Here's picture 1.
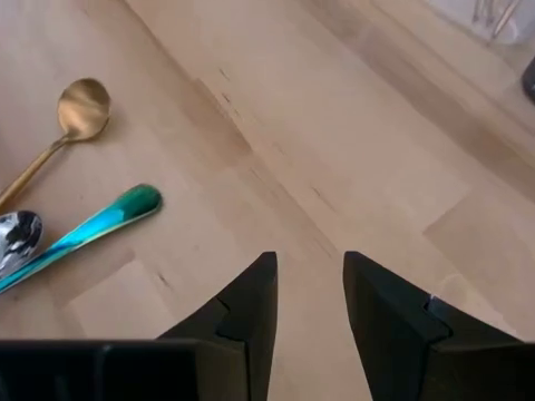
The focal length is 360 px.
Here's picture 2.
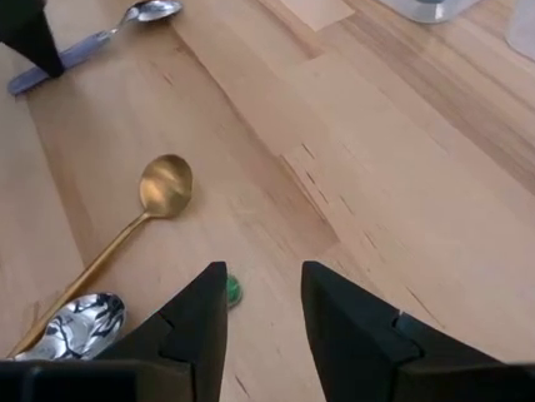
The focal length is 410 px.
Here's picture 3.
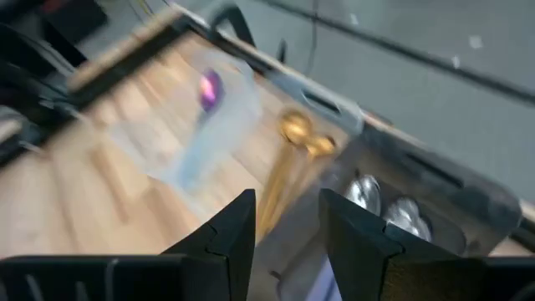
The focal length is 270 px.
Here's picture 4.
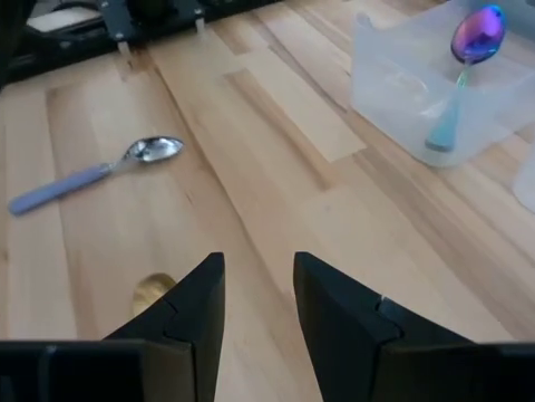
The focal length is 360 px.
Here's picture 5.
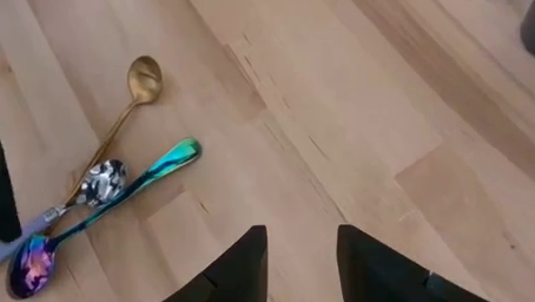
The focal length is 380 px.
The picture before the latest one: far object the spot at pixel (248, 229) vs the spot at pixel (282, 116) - The spot at pixel (282, 116).
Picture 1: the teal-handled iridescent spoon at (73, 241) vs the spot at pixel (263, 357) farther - The teal-handled iridescent spoon at (73, 241).
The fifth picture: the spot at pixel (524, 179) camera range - 26.0 cm.
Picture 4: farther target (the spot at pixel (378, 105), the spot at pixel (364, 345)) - The spot at pixel (378, 105).
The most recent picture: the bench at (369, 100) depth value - 30.0 cm.
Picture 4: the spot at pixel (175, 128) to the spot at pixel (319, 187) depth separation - 5.3 cm.
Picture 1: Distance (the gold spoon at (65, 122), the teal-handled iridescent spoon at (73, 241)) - 8.3 cm.
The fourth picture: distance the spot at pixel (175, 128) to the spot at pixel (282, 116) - 10.8 cm.
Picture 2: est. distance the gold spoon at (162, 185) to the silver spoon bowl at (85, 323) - 8.9 cm.
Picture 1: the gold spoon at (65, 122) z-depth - 23.3 cm.
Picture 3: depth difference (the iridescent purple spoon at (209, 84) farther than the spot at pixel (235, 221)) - 35.8 cm.
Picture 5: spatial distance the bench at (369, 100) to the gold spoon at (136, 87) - 19.5 cm.
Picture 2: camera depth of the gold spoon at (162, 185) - 24.4 cm.
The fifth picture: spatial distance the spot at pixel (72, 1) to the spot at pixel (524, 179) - 43.3 cm.
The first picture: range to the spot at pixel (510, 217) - 20.9 cm.
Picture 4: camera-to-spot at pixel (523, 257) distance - 26.5 cm.
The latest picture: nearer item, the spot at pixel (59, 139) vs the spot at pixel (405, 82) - The spot at pixel (405, 82).
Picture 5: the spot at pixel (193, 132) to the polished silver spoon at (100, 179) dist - 8.4 cm.
